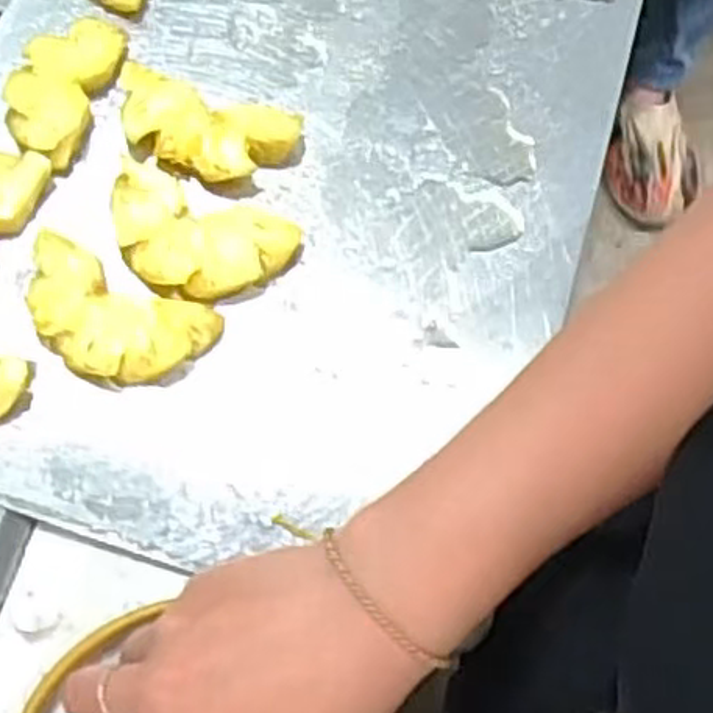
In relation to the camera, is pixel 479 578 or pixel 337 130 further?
pixel 337 130

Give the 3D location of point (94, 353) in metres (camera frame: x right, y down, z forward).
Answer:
(-0.102, -0.001, 0.401)

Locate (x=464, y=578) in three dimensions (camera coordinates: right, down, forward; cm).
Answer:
(3.0, 6.2, 30.4)

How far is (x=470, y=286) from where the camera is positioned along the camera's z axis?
17.36 inches

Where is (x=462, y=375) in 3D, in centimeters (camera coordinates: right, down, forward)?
(4.4, 0.7, 44.0)

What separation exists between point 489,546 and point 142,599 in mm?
154

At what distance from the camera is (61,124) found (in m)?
0.423

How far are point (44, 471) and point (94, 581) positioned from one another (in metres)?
0.045

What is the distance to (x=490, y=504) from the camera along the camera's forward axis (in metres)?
0.304

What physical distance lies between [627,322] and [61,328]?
21.7 cm

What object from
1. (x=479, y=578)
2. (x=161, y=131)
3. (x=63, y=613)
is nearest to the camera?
(x=479, y=578)

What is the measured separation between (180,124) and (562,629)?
0.245 metres

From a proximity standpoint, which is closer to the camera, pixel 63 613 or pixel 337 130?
pixel 63 613

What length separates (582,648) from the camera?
34.8 centimetres

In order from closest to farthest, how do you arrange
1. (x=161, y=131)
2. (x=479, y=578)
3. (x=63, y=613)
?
(x=479, y=578), (x=63, y=613), (x=161, y=131)

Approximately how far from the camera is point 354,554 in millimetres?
315

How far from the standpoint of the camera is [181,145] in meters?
0.429

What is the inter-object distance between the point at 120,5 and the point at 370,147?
131 millimetres

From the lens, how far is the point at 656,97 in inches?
48.07

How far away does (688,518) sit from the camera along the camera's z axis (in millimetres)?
282

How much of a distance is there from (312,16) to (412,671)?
0.967 feet

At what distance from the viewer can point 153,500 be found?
15.72 inches

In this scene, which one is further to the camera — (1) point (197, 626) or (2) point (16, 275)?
(2) point (16, 275)
